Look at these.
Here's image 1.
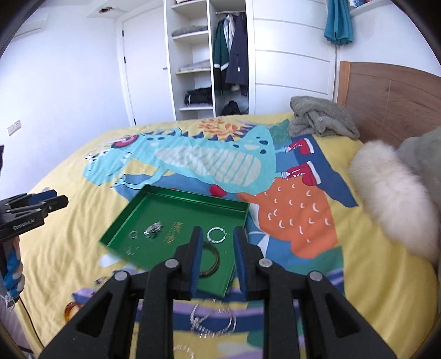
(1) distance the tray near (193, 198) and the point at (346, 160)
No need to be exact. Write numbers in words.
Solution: Forty-seven centimetres.
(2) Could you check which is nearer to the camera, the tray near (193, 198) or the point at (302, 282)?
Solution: The point at (302, 282).
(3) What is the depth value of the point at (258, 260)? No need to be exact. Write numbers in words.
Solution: Eight centimetres.
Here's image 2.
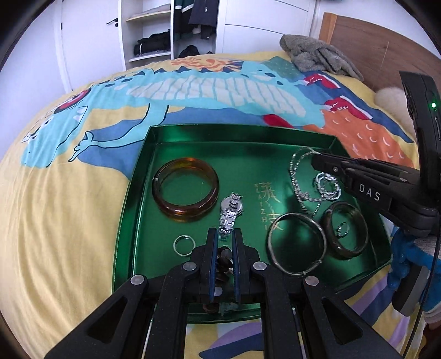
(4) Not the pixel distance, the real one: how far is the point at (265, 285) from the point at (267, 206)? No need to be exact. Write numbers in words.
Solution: Thirteen centimetres.
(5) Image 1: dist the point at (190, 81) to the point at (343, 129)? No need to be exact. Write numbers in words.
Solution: One hundred sixty-six centimetres.
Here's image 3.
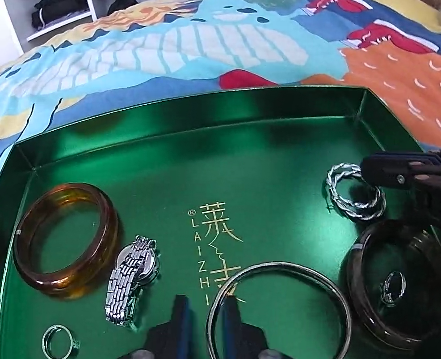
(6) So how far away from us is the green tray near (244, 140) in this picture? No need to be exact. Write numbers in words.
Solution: Twenty centimetres.
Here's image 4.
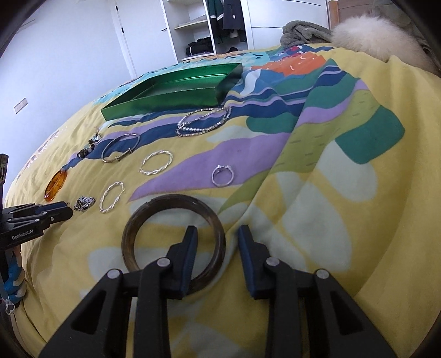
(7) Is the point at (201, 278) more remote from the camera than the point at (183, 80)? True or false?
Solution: False.
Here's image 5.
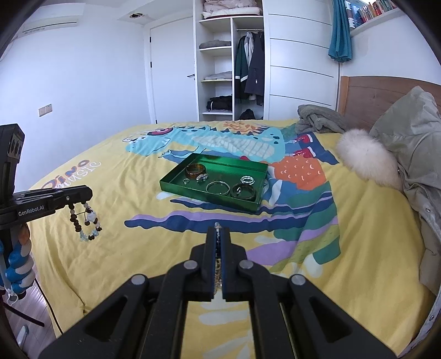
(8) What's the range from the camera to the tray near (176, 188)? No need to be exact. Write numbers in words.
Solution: Forty-nine centimetres.
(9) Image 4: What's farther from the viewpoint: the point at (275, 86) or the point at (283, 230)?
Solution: The point at (275, 86).
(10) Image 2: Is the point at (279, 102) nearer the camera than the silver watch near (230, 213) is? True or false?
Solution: False.
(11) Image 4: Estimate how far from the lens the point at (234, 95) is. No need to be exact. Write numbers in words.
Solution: Twenty-four centimetres.
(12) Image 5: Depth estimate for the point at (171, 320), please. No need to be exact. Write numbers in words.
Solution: Four centimetres.
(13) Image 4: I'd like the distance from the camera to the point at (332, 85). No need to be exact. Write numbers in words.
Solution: Fifteen centimetres.
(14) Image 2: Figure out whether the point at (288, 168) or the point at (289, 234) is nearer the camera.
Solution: The point at (289, 234).
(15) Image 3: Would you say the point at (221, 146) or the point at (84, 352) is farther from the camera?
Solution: The point at (221, 146).
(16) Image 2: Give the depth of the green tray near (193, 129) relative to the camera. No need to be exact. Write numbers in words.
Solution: Twenty-two centimetres.
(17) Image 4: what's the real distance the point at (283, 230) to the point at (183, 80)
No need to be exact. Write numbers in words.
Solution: Forty-eight centimetres.
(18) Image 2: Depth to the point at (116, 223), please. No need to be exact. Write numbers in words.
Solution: Fifteen centimetres.
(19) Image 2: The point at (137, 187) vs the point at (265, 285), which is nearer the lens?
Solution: The point at (265, 285).
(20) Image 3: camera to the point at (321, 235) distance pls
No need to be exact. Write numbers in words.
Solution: Fifteen centimetres.
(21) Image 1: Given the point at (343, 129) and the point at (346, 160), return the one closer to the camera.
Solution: The point at (346, 160).
